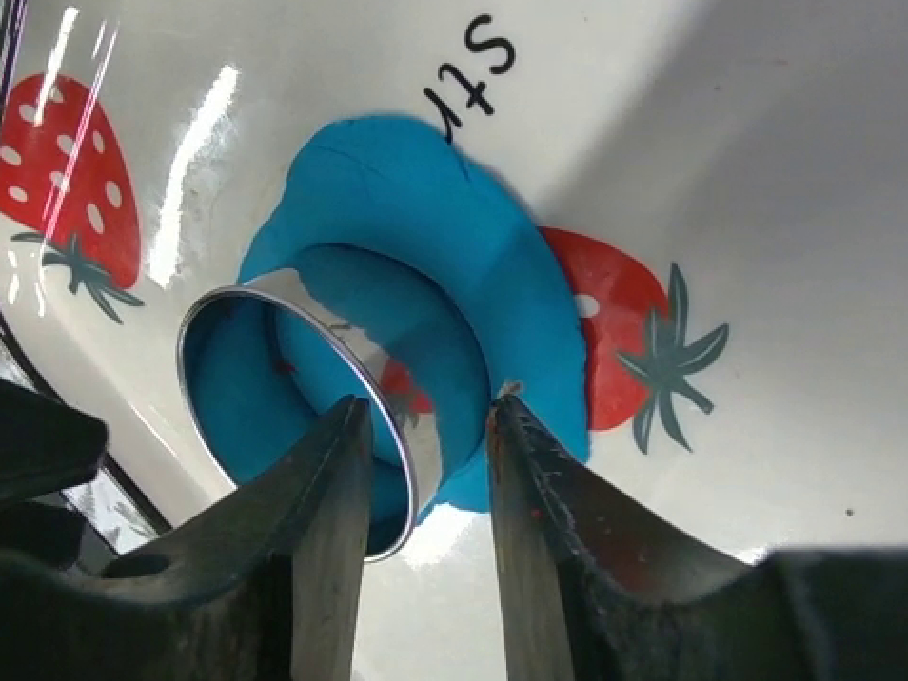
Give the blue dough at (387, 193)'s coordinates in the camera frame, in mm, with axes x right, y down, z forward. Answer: [-10, -26, 181]
